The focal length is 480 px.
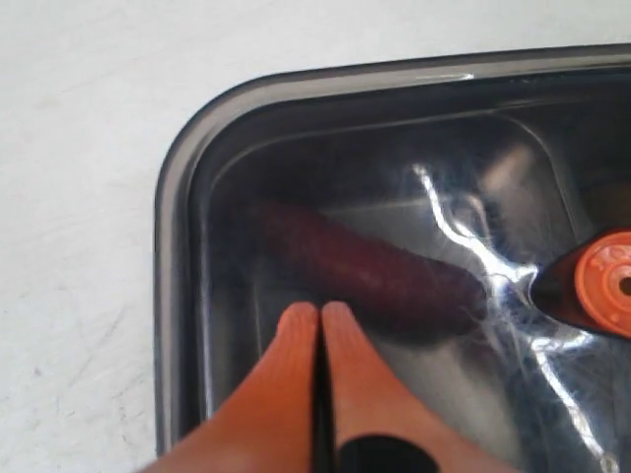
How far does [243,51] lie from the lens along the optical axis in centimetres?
22.7

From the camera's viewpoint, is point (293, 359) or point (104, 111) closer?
point (293, 359)

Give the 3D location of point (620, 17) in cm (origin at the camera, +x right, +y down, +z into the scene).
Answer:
(14.5, -9.4, 23.2)

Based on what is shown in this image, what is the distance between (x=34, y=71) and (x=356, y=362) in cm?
21.2

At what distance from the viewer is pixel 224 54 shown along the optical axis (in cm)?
22.7

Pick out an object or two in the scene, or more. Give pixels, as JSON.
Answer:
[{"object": "sausage", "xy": [376, 271]}]

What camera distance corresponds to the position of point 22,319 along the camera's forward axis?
0.608ft

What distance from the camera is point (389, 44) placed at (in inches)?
8.98

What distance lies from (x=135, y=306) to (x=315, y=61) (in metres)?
0.13

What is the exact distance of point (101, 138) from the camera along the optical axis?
211mm

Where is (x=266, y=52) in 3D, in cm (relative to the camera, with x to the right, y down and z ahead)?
(-2.2, -7.5, 22.7)

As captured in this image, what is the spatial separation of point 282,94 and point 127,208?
0.09 metres

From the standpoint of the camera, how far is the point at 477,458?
0.06 meters

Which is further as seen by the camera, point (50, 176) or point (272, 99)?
point (50, 176)

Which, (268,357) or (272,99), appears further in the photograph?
(272,99)

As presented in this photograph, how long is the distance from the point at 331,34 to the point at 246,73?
0.04 m

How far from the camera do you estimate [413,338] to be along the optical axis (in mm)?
171

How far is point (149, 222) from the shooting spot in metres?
0.20
